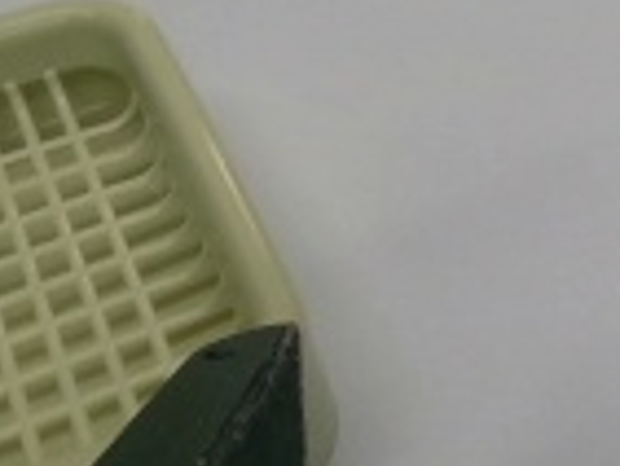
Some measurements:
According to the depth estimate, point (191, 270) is 19.4 cm from the camera.
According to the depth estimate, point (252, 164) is 23.7 cm from the camera.
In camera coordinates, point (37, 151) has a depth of 22.4 cm.
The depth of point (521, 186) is 22.2 cm.
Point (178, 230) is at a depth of 20.3 cm.
